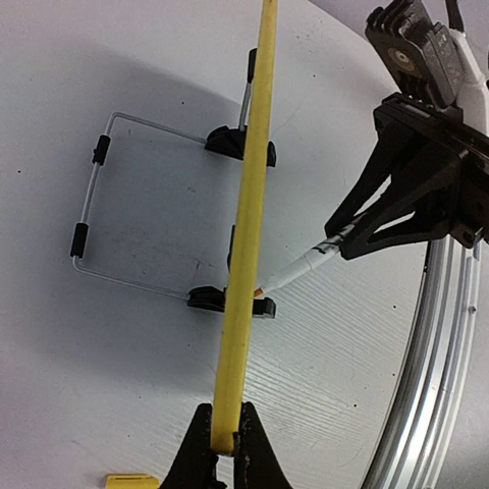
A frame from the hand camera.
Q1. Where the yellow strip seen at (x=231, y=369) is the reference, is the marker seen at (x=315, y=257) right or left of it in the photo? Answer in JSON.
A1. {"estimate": "right"}

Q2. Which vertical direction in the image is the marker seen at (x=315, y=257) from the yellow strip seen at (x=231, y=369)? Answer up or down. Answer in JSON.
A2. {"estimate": "up"}

